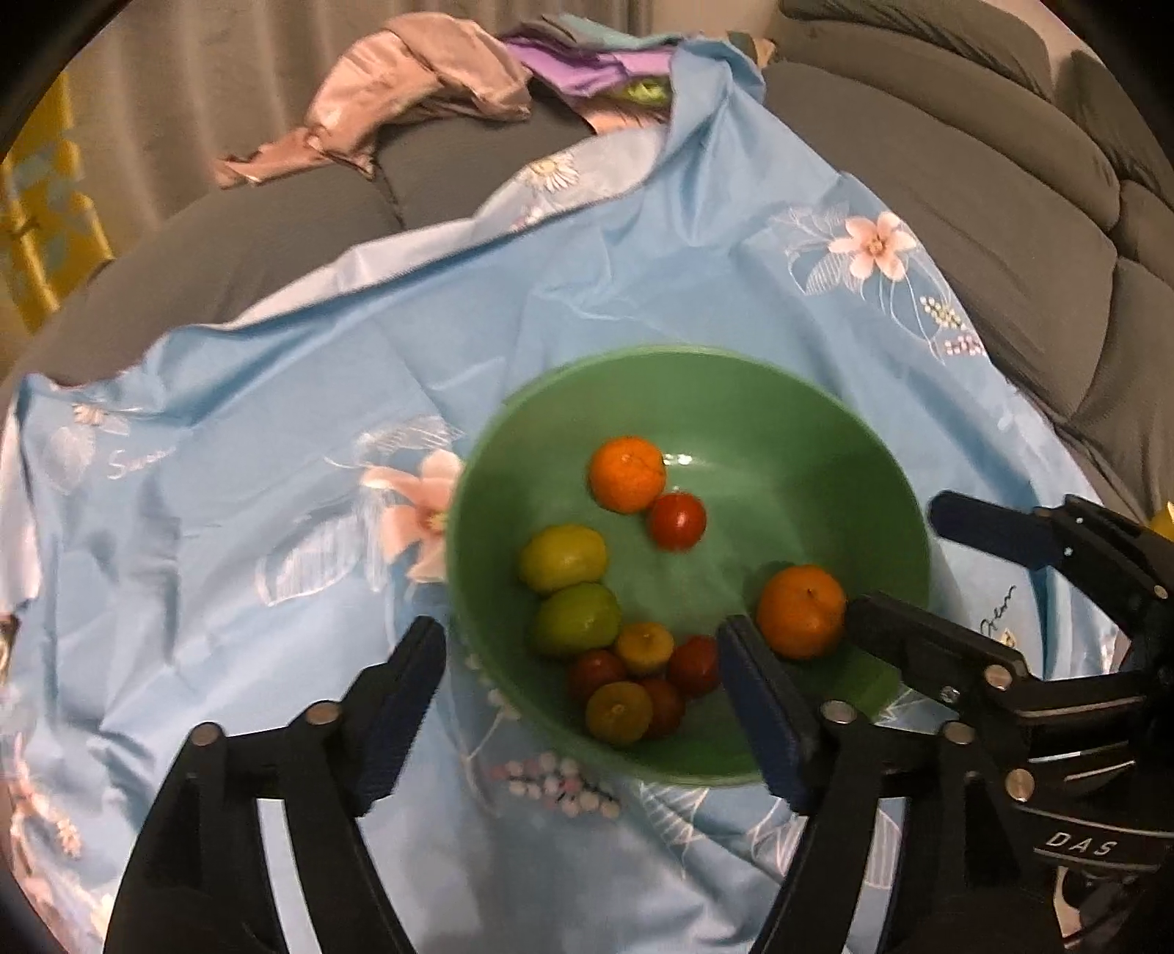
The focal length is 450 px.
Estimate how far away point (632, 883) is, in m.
0.129
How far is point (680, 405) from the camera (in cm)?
24.6
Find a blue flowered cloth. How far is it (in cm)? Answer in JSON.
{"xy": [221, 525], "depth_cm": 25.3}
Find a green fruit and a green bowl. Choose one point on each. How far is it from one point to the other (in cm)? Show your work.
Green fruit: at (569, 555), depth ≈ 21.2 cm
Green bowl: at (792, 481), depth ≈ 24.4 cm
Gap across the image ≈ 13.4 cm
Depth gap = 24.4 - 21.2 = 3.2 cm
Straight-line distance = √(gap across the image² + depth gap²) = √(13.4² + 3.2²) = 13.8 cm
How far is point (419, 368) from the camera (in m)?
0.333
